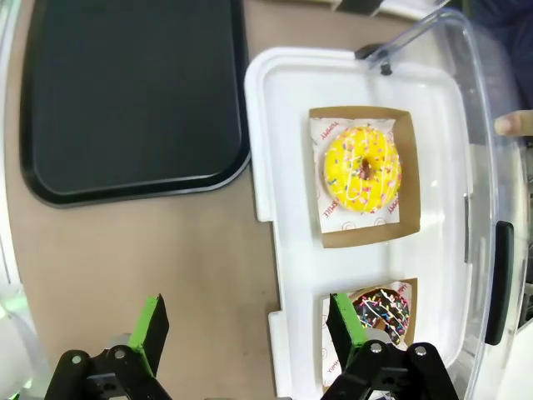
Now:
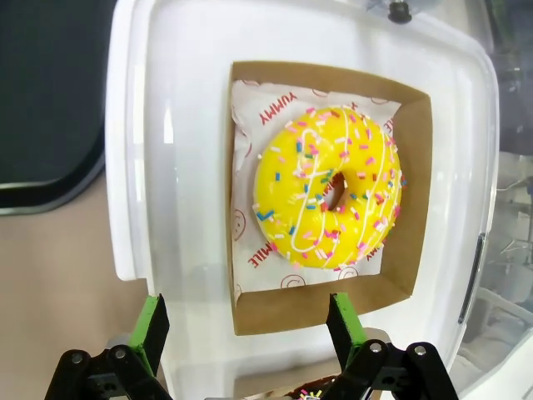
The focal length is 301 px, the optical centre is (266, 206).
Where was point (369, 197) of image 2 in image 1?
[382, 169]
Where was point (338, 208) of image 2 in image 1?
[368, 178]
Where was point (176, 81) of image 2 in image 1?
[278, 119]
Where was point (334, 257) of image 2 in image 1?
[369, 202]
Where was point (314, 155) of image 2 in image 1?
[352, 149]
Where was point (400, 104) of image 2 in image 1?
[394, 120]
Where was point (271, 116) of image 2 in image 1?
[326, 135]
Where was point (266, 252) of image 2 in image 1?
[332, 208]
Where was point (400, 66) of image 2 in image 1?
[394, 97]
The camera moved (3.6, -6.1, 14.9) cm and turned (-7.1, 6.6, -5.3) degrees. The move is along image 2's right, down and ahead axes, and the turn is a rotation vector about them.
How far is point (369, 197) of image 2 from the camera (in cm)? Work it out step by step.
Match in image 1: (382, 169)
Lens distortion: too large to triangulate
Depth by eye ≈ 15.8 cm
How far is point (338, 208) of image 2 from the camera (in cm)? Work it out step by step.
Match in image 1: (368, 178)
Lens distortion: small
Without the rotation = (368, 178) rotated by (7.1, -6.6, 5.3) degrees = (336, 149)
Disparity in y = 149 - 208 = -59 px
Pixels from centre = 149 - 206 = -57 px
Depth = (focal length * move down - pixels from centre * move ahead) / disparity = (301 * (-6.1) - (-57) * 14.9) / (-59) = (-1836.1 - (-849.3)) / (-59) = -986.8 / (-59) = 16.7 cm
